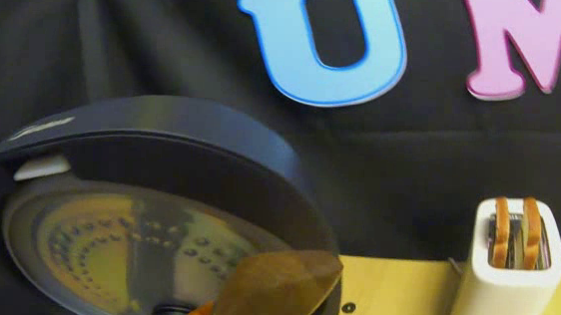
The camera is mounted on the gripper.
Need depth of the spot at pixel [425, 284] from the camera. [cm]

49.3 cm

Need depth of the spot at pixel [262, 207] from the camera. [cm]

12.4 cm

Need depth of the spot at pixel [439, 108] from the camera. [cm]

53.0 cm

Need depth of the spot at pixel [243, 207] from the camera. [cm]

12.4 cm

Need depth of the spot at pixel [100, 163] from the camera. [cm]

10.7 cm

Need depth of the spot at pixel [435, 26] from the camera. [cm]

48.3 cm

